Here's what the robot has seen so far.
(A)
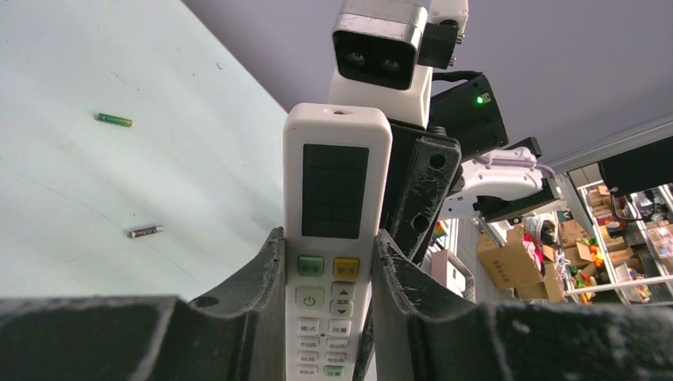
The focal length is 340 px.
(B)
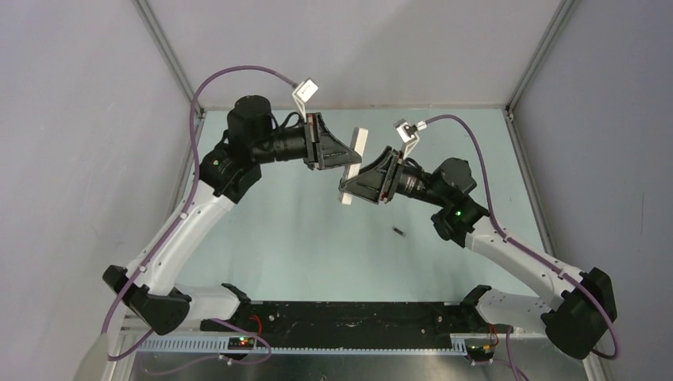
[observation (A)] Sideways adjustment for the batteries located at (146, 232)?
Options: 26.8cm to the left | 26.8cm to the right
26.8cm to the left
